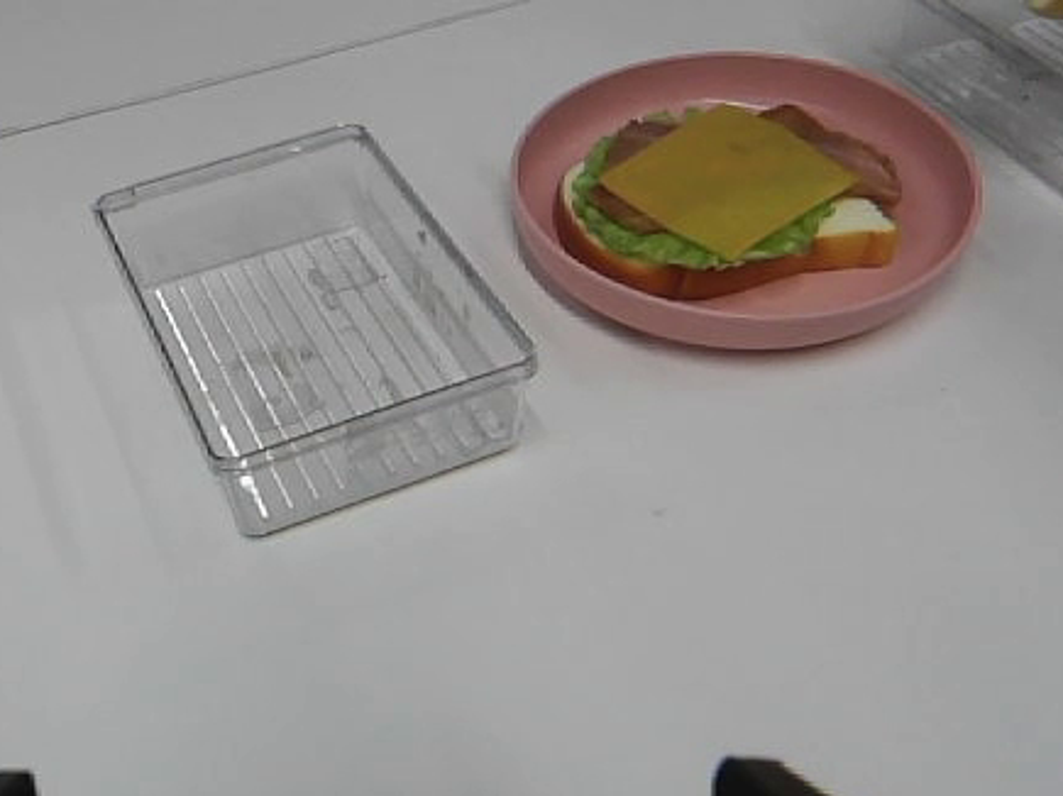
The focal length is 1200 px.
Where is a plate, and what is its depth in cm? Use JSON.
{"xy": [817, 306], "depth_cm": 53.3}
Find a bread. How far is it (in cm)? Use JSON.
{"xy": [854, 238], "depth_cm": 53.6}
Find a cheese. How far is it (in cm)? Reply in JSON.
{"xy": [724, 181], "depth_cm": 54.6}
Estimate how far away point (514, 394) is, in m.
0.469
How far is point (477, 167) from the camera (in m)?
0.629
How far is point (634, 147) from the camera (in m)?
0.569
